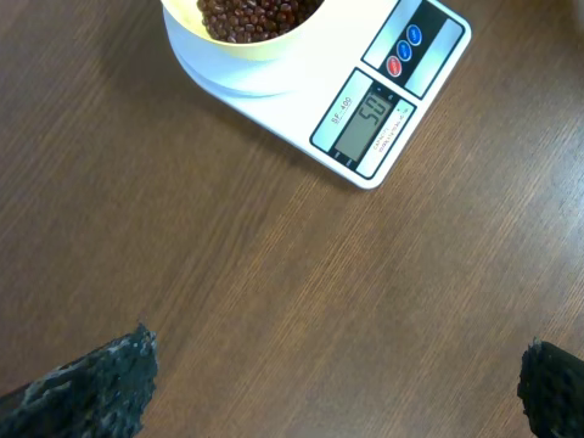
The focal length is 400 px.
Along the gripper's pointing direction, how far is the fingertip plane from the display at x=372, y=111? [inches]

About 9.1 inches.

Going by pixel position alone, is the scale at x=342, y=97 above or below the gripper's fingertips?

In the photo, the scale at x=342, y=97 is above the gripper's fingertips.

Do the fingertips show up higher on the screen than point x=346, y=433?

Yes.

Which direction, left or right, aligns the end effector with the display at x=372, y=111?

The display at x=372, y=111? right.

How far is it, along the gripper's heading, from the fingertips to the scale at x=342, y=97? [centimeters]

23.3 centimeters or so.

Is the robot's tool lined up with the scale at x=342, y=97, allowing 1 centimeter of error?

No

